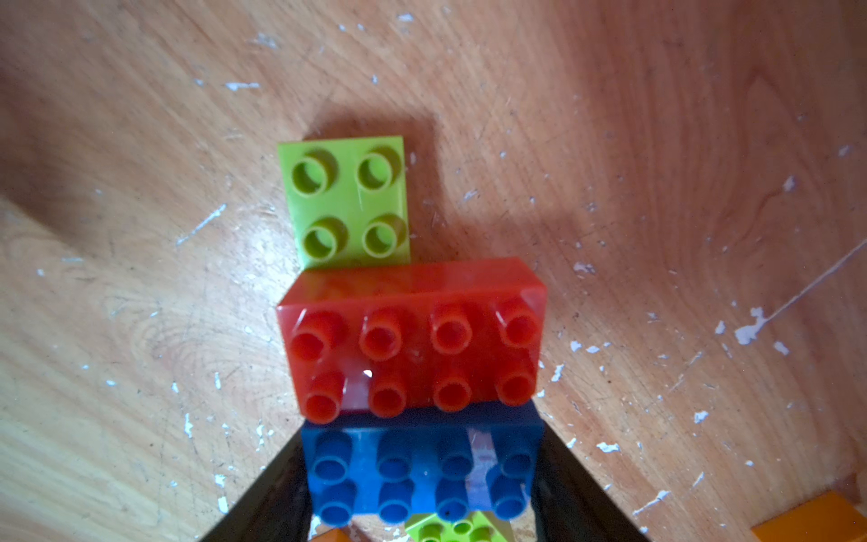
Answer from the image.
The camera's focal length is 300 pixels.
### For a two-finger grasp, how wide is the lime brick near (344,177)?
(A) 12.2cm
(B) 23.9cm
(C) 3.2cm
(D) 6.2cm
C

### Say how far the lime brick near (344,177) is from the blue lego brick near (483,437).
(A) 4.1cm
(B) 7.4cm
B

